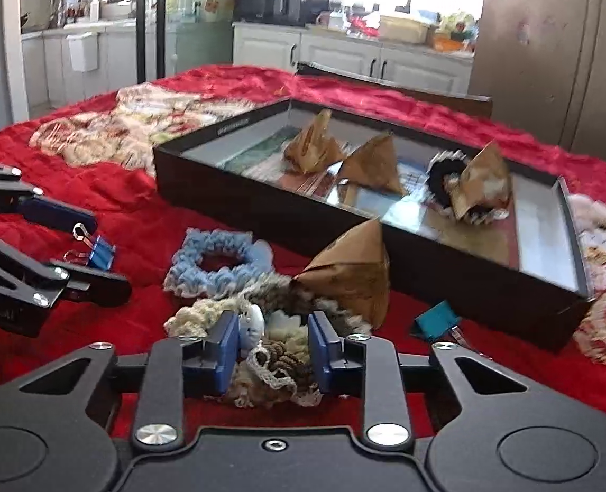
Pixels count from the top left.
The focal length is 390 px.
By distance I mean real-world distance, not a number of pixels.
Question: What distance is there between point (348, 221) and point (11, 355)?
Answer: 20.1 centimetres

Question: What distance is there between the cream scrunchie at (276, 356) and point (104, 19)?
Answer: 392.4 centimetres

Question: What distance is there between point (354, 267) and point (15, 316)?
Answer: 16.1 centimetres

